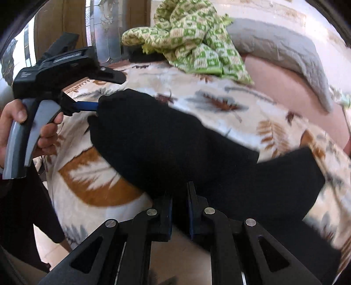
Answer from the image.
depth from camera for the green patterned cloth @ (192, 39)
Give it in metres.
0.387 m
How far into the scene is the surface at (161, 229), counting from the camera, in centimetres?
6.7 cm
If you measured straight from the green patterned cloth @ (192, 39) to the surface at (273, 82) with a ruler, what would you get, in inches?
14.5 in
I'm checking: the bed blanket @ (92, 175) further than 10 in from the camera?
no
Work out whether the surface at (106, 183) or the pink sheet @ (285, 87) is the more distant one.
the pink sheet @ (285, 87)
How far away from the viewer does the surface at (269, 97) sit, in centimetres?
41.4 cm
